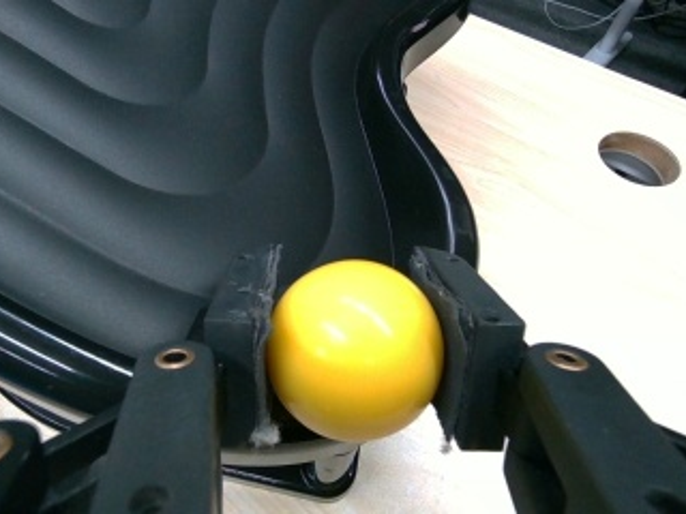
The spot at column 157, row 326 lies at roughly 0.113 meters from the camera.
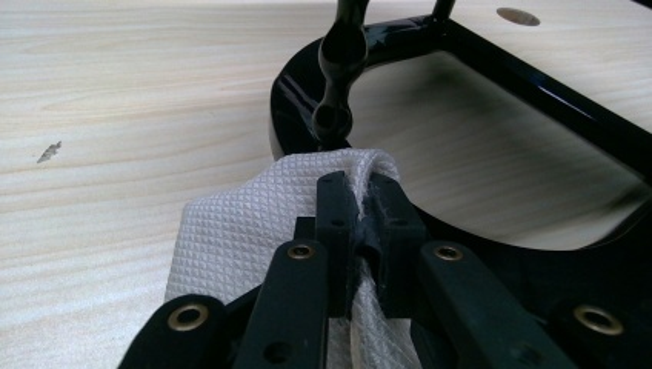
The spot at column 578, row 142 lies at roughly 0.231 meters from the camera.
